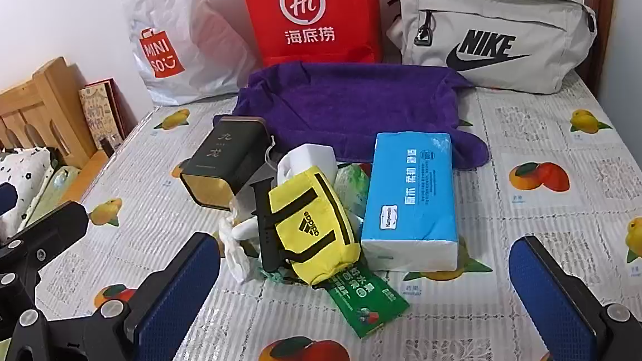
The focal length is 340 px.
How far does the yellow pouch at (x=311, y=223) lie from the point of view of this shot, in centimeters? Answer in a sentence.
From where the picture was taken, the yellow pouch at (x=311, y=223) is about 32.1 centimeters away.
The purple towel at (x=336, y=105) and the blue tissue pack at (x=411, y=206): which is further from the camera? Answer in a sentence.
Seen from the camera, of the purple towel at (x=336, y=105) and the blue tissue pack at (x=411, y=206) the further one is the purple towel.
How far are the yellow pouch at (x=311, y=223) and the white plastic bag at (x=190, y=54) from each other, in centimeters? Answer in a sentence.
The Euclidean distance from the yellow pouch at (x=311, y=223) to the white plastic bag at (x=190, y=54) measures 41.6 centimeters.
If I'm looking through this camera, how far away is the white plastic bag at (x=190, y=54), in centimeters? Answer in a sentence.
The white plastic bag at (x=190, y=54) is at a depth of 54.8 centimeters.
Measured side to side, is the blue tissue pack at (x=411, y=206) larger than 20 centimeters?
no
